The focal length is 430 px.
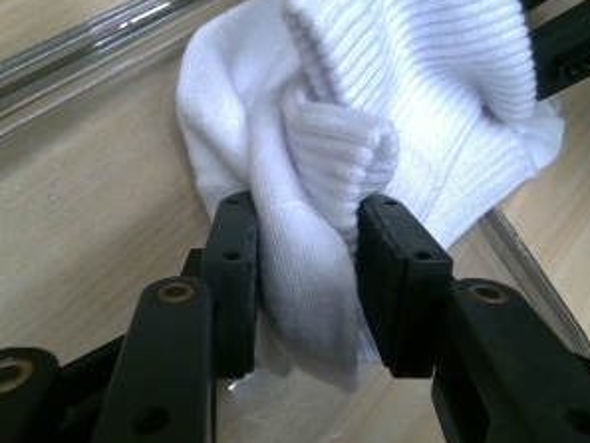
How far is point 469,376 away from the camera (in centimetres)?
6.4

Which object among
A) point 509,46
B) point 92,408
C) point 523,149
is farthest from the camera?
point 523,149

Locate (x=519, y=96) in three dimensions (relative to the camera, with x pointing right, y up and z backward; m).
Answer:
(0.064, 0.036, -0.126)

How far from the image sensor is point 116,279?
10.5 cm

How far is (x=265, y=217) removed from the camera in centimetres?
9.0

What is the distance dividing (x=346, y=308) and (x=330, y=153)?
0.032m

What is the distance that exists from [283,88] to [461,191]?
0.064m

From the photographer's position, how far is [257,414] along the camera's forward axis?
0.372ft

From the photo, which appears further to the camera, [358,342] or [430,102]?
[430,102]

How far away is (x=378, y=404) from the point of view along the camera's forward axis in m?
0.129

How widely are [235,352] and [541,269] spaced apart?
0.145 m

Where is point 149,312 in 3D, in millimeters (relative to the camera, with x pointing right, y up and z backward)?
(-22, -14, -63)

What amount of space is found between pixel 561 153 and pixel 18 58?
7.97 inches

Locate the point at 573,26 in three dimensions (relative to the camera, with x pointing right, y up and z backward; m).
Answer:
(0.084, 0.059, -0.135)

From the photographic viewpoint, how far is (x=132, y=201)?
11.0 cm

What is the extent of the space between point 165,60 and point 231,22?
0.99 inches

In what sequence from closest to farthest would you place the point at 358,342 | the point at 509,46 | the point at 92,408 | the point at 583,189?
1. the point at 92,408
2. the point at 358,342
3. the point at 509,46
4. the point at 583,189

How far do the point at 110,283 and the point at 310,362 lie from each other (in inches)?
2.06

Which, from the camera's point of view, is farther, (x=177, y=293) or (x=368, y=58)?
(x=368, y=58)

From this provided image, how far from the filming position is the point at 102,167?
10.8 cm

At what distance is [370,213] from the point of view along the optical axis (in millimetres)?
89

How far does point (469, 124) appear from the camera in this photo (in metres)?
0.130
